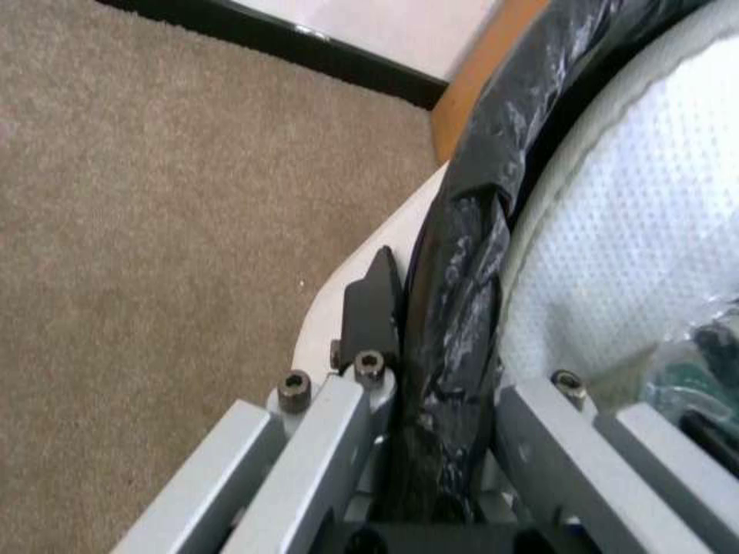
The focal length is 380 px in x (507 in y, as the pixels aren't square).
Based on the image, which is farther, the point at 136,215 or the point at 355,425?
the point at 136,215

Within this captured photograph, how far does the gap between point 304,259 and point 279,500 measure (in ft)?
1.502

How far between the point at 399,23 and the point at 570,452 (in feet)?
1.973

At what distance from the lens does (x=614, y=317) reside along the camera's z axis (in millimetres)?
138

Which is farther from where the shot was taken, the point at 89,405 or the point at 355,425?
the point at 89,405

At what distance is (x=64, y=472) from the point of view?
0.335 metres

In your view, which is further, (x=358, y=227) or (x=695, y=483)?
(x=358, y=227)

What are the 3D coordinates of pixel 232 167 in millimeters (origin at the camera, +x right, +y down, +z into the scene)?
(-186, -110, 497)

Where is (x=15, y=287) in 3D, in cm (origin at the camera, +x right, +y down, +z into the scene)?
(-34.2, 0.7, 35.4)

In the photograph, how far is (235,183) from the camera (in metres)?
0.492

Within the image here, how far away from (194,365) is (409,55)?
493mm

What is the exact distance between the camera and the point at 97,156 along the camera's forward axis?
420mm

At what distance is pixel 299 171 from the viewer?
1.797ft

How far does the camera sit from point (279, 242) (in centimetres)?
50.1

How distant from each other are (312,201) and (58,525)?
380 millimetres

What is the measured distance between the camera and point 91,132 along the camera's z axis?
424mm

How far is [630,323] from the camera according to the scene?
139 mm
